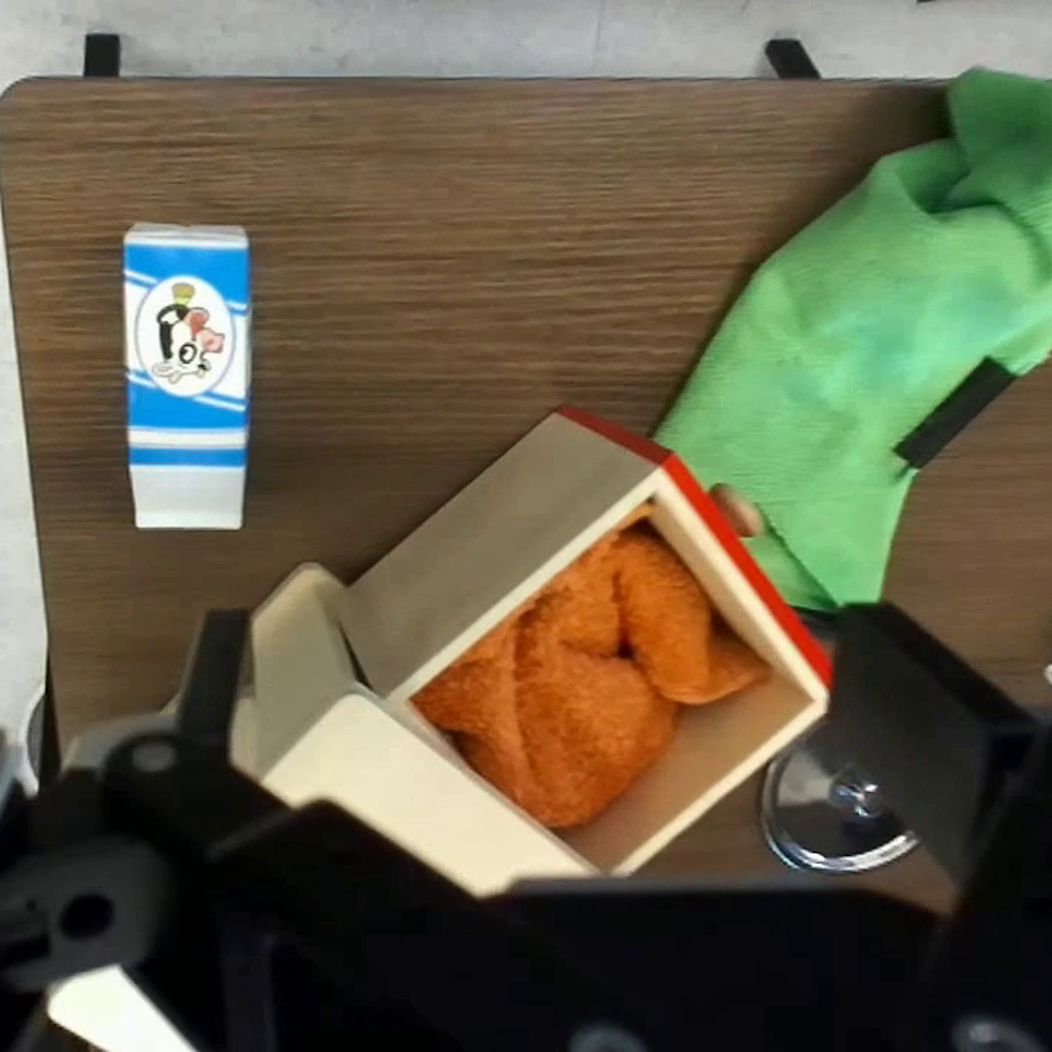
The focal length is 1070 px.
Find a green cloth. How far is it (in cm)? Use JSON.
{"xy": [892, 307], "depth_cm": 37.4}
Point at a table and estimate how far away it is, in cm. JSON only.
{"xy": [456, 278], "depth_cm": 38.0}
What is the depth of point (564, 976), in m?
0.074
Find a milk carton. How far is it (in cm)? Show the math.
Pixel: (184, 336)
Edge pixels: (186, 227), (186, 528)
Size in the image = 528 - 227 = 301 px
Real size ≈ 9.9 cm
Distance from the camera = focal length × real size / size in the image = 1070 × 9.9 / 301 = 35.2 cm
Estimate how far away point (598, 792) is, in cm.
38.6
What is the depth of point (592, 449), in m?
0.365
